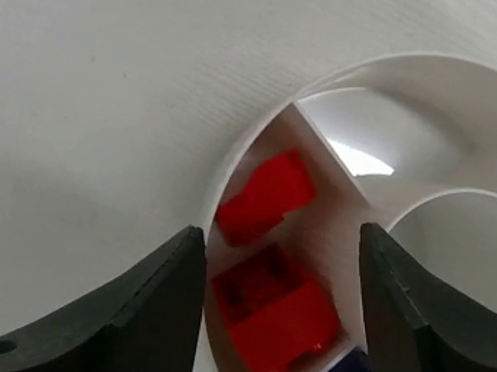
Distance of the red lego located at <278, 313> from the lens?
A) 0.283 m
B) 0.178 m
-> B) 0.178 m
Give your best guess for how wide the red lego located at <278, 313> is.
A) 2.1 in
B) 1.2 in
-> B) 1.2 in
